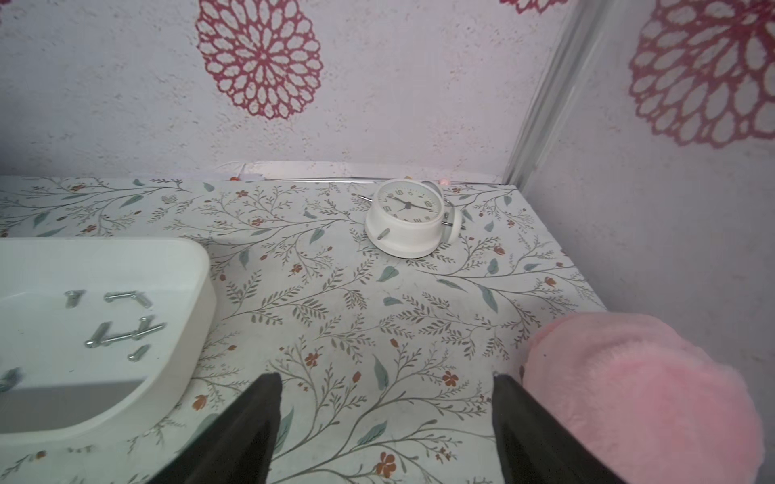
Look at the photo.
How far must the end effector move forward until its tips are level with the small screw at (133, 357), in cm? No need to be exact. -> approx. 11 centimetres
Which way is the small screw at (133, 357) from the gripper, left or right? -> left
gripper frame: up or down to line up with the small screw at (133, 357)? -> down
